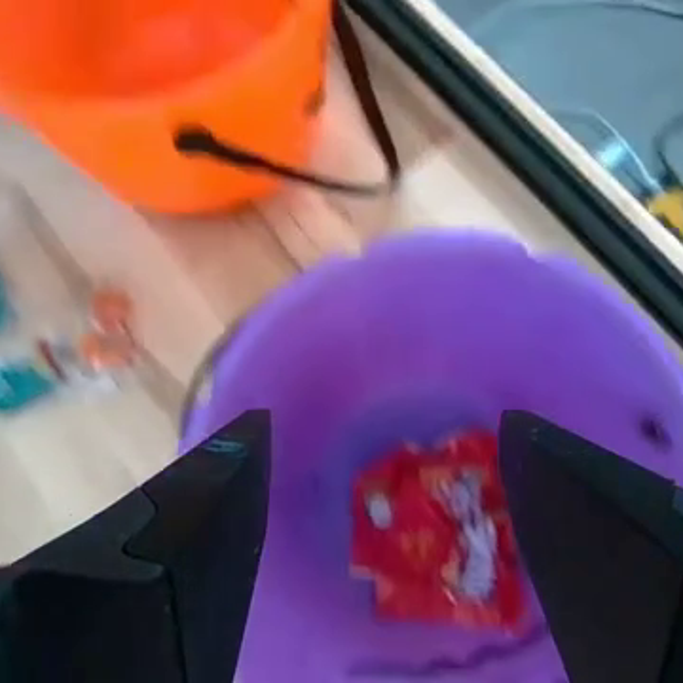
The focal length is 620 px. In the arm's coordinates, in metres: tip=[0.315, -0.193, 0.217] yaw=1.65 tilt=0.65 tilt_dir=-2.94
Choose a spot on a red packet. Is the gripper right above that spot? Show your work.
Red packet: pixel (441, 528)
Spot straight below the gripper: (401, 487)
Error right in the picture ≈ 0.018 m
Error up in the picture ≈ -0.018 m
Picture right, in the arm's axes = (cos(yaw), sin(yaw)) = (cos(1.65), sin(1.65)) = (-0.079, 0.997)
Picture up, in the arm's axes = (-sin(yaw), cos(yaw)) = (-0.997, -0.079)
Move = error right × picture right + error up × picture up = 0.018 × (-0.079, 0.997) + (-0.018) × (-0.997, -0.079) = (0.017, 0.019) m
Goal = tip + move = (0.315, -0.193) + (0.017, 0.019) = (0.332, -0.174) m
Length of the move = √(0.017² + 0.019²) = 0.025 m
Lined up (within 0.02 m)? 0.025 ≥ 0.02, so no
